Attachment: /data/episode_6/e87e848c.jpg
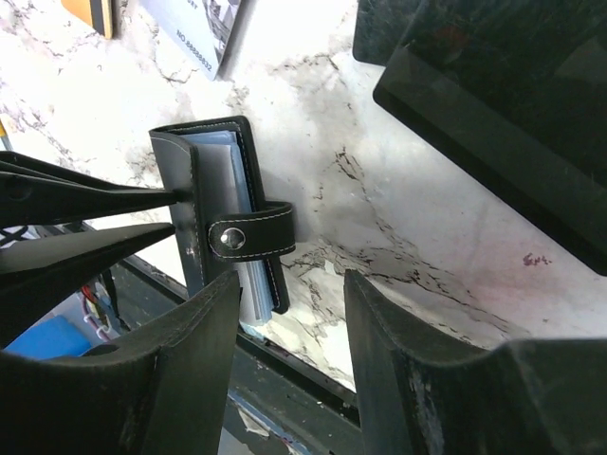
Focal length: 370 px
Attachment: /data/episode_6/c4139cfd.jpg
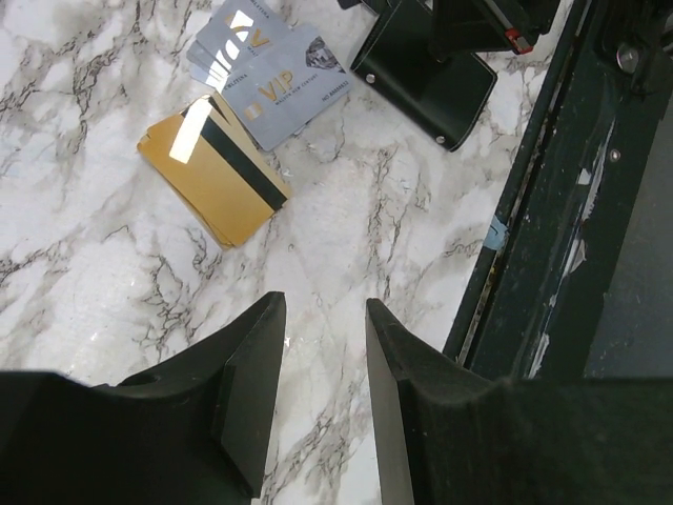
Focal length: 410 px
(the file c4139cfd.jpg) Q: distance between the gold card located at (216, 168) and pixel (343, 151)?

9.3 cm

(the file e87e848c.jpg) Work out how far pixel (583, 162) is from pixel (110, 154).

28.2 cm

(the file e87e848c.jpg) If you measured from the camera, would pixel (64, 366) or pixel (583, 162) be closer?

pixel (64, 366)

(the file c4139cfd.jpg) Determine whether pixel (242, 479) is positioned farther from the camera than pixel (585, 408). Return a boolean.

true

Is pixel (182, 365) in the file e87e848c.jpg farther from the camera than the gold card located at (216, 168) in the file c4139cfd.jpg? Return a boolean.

false

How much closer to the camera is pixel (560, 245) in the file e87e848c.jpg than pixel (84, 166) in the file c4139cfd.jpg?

14.2 cm

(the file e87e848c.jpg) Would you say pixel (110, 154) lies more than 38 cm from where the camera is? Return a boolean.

false

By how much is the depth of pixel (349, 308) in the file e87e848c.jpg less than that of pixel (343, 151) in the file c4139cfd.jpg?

17.7 cm

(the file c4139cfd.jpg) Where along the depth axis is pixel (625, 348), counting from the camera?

40.8 cm

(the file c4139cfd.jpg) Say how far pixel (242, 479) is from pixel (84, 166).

22.8 cm

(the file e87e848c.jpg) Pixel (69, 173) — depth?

17.8 cm

